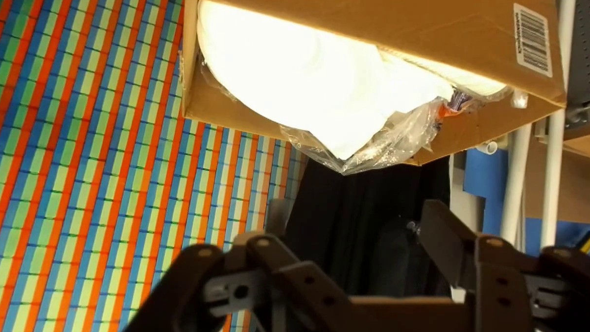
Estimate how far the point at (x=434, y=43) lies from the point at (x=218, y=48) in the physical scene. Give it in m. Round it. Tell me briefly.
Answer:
That's roughly 0.22 metres.
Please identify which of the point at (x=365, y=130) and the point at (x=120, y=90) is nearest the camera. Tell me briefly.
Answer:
That's the point at (x=365, y=130).
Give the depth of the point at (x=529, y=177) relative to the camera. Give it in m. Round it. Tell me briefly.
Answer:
The camera is 1.16 metres from the point at (x=529, y=177).
